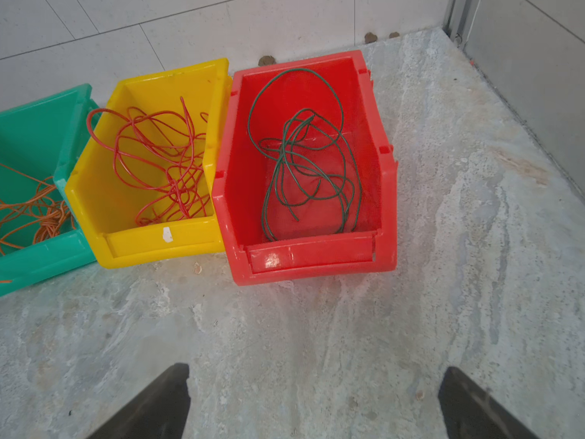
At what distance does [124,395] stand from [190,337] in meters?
0.06

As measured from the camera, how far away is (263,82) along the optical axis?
256 mm

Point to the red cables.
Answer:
(161, 157)

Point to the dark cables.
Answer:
[283, 151]

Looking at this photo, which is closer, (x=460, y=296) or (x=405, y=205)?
(x=460, y=296)

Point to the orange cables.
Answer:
(22, 212)

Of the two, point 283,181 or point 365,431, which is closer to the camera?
point 365,431

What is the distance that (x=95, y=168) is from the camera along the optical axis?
0.776ft

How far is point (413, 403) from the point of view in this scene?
16.2 centimetres

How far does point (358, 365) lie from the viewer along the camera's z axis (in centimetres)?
18.1

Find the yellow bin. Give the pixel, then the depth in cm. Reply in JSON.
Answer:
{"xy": [161, 244], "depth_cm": 22.6}

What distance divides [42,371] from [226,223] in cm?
20.8

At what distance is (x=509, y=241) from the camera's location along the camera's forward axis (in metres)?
0.20

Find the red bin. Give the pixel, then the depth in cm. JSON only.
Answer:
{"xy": [313, 257], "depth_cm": 19.0}

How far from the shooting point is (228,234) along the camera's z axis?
0.621 ft

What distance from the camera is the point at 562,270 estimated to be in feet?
0.60

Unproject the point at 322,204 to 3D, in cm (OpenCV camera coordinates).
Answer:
(3.1, -1.3, 25.5)

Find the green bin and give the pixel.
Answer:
(30, 105)

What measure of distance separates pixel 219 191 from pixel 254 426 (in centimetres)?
15.3

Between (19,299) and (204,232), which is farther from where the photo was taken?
(19,299)

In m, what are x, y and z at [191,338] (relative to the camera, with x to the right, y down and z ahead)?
(-0.083, 0.092, 0.217)

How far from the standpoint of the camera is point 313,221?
0.25 meters
